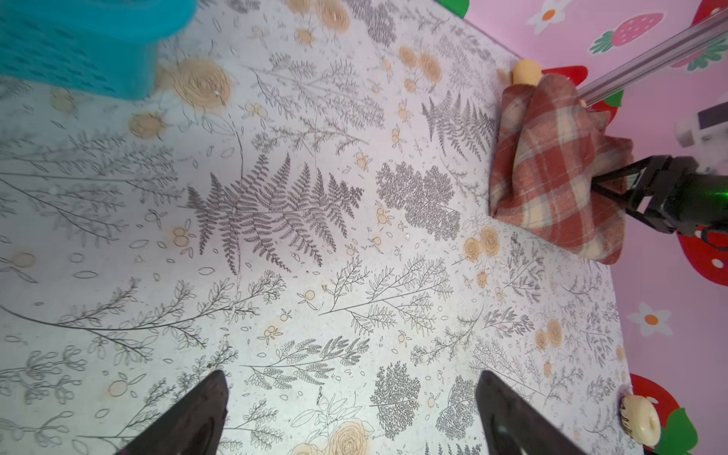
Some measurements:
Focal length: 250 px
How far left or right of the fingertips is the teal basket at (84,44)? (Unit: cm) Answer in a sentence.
The off-center distance of the teal basket from the gripper centerline is 12.9 centimeters to the left.
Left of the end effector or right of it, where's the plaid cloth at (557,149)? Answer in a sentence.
In the photo, the plaid cloth is found to the right of the gripper.
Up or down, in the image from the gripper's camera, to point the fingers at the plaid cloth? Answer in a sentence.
For the fingers to point right at the plaid cloth, the wrist-cam view says move up.
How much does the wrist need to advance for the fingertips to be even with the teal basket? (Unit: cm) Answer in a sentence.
The fingertips would draw even with the teal basket after a forward move of 9.1 centimeters.
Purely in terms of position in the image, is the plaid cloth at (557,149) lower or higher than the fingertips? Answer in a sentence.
In the image, the plaid cloth at (557,149) appears higher than the fingertips.
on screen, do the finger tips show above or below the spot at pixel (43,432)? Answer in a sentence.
The finger tips appear above the spot at pixel (43,432) in the photo.
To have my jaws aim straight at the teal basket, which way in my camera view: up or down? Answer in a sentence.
Per the wrist feed, pointing the jaws at the teal basket needs a move up.
